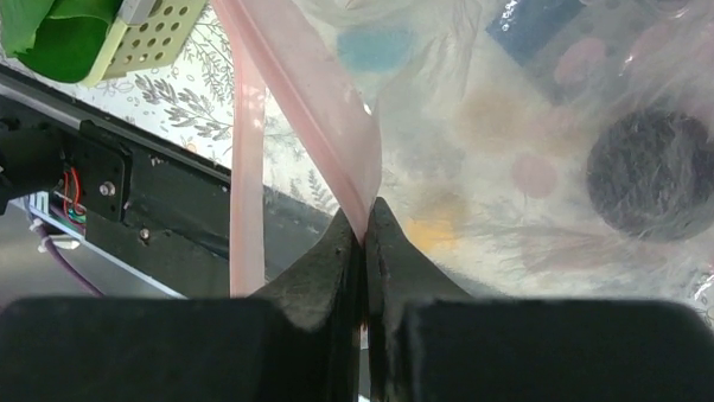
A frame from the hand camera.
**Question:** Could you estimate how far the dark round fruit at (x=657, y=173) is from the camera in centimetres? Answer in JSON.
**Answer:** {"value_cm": 29.5}

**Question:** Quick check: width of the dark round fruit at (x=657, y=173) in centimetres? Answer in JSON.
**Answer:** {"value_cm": 7.6}

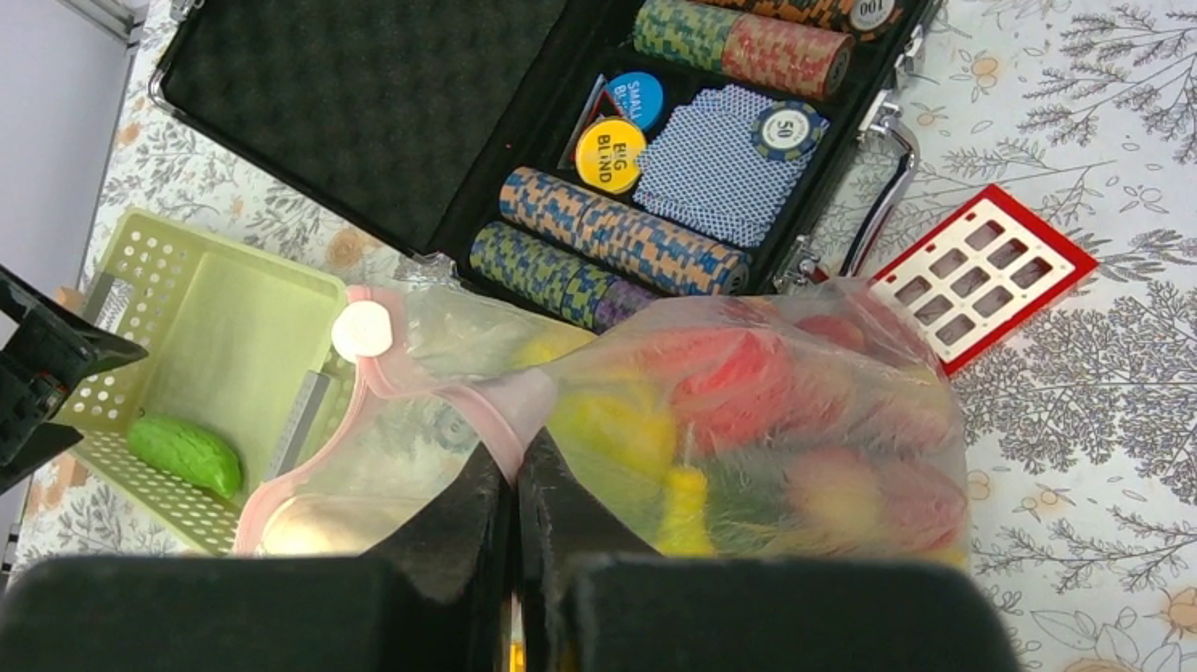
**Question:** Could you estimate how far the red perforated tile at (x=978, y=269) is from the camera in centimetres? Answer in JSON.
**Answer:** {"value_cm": 35.1}

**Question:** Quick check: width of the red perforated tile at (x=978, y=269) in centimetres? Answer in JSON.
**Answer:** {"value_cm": 7.7}

